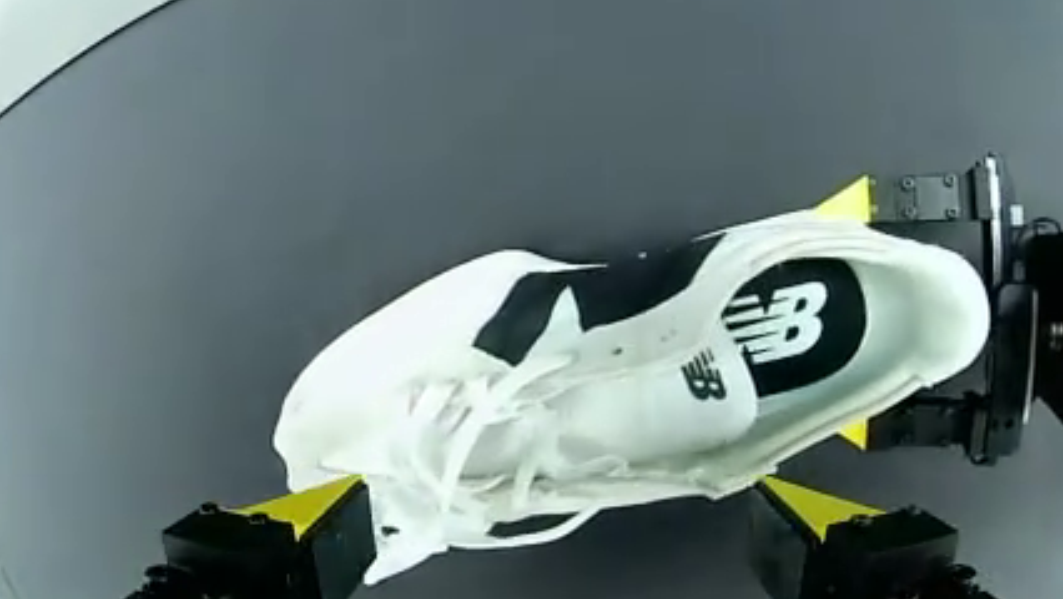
Q1. Using pixel coordinates with the origin at the top-left corner, does the shoe have a smaller x value than the insole?
A1. yes

Q2. Sorting the insole and the shoe by pixel x in ascending order, which comes first, the shoe or the insole?
A2. the shoe

